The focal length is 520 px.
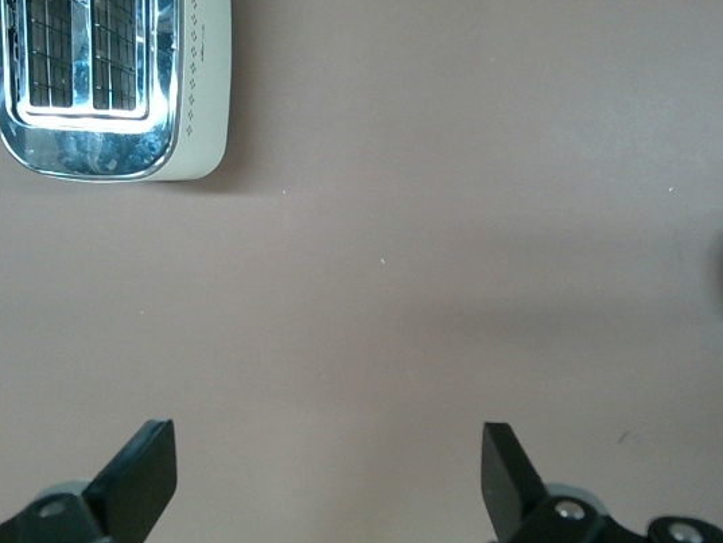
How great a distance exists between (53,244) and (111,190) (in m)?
0.098

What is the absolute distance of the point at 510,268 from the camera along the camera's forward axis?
0.617 m

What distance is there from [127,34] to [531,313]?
51.9 cm

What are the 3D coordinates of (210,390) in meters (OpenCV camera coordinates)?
(-0.186, 0.146, 0.648)

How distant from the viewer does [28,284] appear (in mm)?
628

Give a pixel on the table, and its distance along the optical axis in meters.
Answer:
(326, 461), 0.663 meters

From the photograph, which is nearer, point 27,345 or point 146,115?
point 146,115

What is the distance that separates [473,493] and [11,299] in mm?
621

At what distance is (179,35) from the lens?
16.27 inches

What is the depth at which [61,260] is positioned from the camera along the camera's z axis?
2.041ft

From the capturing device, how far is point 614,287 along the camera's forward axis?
0.620 metres

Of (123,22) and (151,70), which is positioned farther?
(123,22)

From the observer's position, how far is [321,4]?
568 millimetres

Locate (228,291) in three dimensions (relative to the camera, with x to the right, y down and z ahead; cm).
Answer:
(-15.9, 2.4, 62.6)

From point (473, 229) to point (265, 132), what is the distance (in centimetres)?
26.4

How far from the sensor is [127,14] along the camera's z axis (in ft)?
1.512

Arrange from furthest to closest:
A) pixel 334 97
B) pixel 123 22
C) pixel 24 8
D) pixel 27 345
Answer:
pixel 27 345 → pixel 334 97 → pixel 123 22 → pixel 24 8

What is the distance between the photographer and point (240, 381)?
2.119ft
